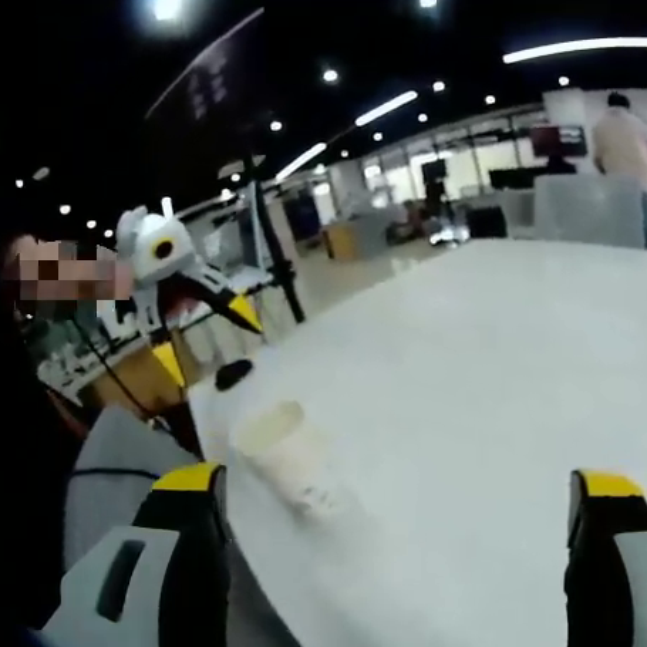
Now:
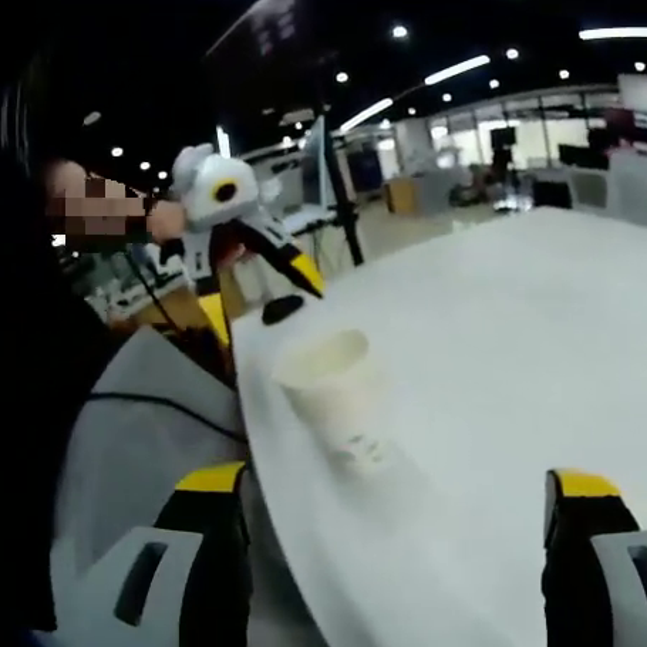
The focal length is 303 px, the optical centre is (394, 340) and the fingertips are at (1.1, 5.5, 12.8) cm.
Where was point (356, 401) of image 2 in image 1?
[304, 459]
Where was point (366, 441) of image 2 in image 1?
[317, 492]
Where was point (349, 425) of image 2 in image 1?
[301, 480]
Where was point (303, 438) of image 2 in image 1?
[266, 493]
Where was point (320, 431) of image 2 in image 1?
[279, 486]
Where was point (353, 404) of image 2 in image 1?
[302, 462]
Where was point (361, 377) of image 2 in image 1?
[306, 438]
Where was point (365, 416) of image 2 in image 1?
[315, 470]
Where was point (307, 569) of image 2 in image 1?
[286, 597]
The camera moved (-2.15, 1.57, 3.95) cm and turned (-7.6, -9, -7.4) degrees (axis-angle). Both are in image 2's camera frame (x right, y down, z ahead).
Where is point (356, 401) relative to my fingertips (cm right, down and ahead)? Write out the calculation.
Same point in image 1: (304, 459)
Lens distortion: too large to triangulate
Estimated depth ≈ 19.3 cm
Right of the camera = (x - centre x) * depth / focal length = (356 - 394) * 19.3 / 303 = -2.4 cm
Down from the camera = (y - centre y) * depth / focal length = (401 - 340) * 19.3 / 303 = 3.9 cm
From the fingertips = (right, down, depth) - fingertips = (-2.4, 3.9, 19.3) - (1.1, 5.5, 12.8) = (-3.5, -1.6, 6.5) cm
If I closed now, would that point be between the fingertips? no
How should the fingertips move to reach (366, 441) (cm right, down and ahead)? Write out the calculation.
Same point in image 1: (317, 492)
Lens distortion: too large to triangulate
Estimated depth ≈ 21.8 cm
Right of the camera ≈ -2.1 cm
Down from the camera ≈ 7.6 cm
From the fingertips = (right, down, depth) - fingertips = (-2.1, 7.6, 21.8) - (1.1, 5.5, 12.8) = (-3.2, 2.1, 9.0) cm
If I closed now, would that point be between the fingertips? no
